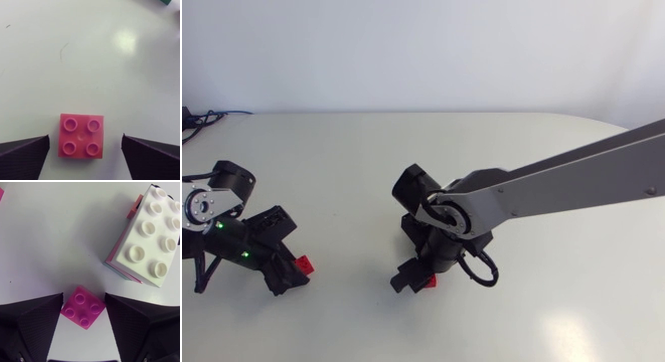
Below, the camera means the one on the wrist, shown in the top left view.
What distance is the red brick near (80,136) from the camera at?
9.7 cm
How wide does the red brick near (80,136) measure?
3.0 cm
